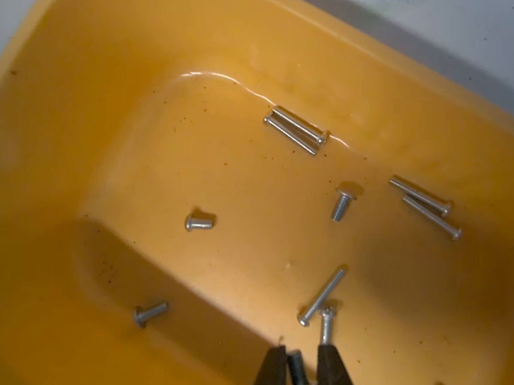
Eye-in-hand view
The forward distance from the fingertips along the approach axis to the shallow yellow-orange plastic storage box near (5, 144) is 0.046 m.
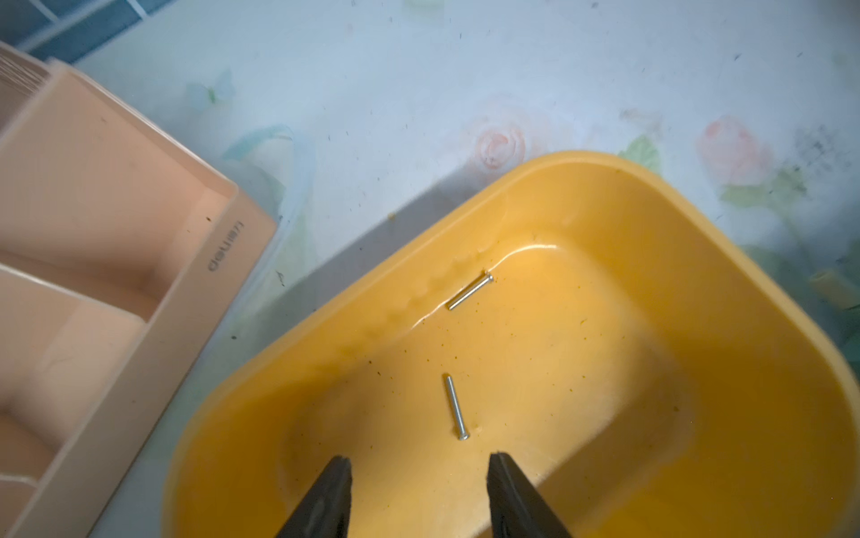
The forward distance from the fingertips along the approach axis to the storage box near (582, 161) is 0.080 m.
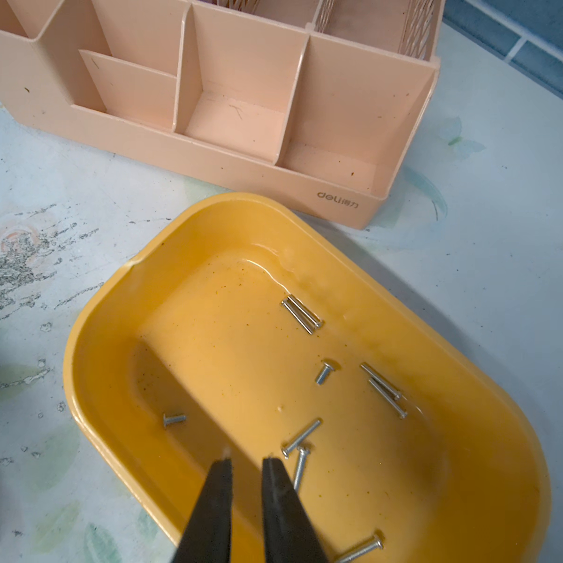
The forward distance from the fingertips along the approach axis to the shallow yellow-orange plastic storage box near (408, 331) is 0.098 m.
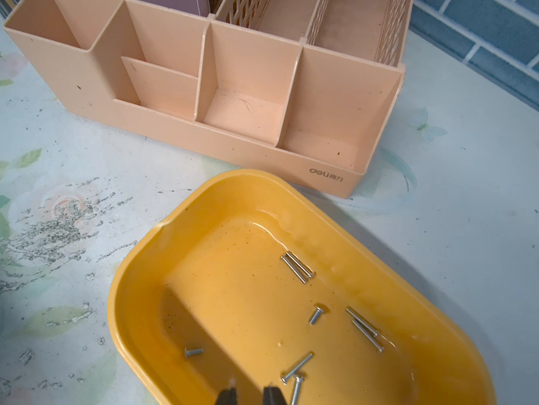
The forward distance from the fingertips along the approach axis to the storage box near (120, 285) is 0.099 m.
